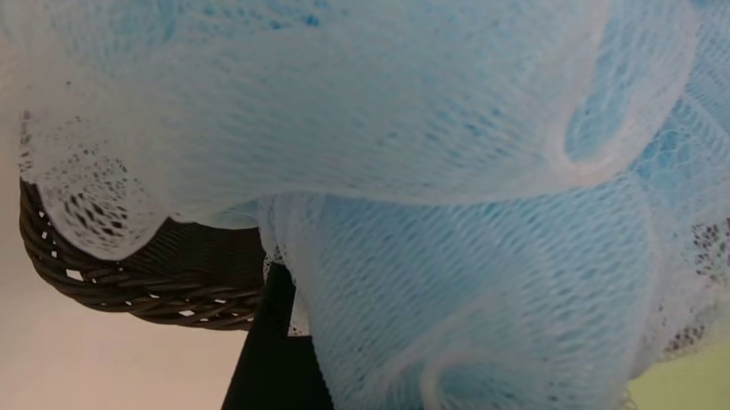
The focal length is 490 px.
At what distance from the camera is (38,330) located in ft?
0.855

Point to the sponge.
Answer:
(373,154)

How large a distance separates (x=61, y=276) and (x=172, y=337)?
4.48 inches

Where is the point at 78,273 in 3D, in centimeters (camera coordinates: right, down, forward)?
(-10.7, 2.6, 17.5)

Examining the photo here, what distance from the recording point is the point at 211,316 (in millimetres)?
185

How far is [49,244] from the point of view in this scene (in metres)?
0.172

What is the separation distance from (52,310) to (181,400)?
0.089 m

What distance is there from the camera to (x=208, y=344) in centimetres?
27.8

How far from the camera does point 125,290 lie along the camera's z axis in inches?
7.06

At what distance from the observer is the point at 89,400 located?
0.859 feet

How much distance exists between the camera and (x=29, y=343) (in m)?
0.259

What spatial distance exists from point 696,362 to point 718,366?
0.052 ft

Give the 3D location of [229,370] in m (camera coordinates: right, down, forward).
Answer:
(-0.079, 0.096, 0.279)

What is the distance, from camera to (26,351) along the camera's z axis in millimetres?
258
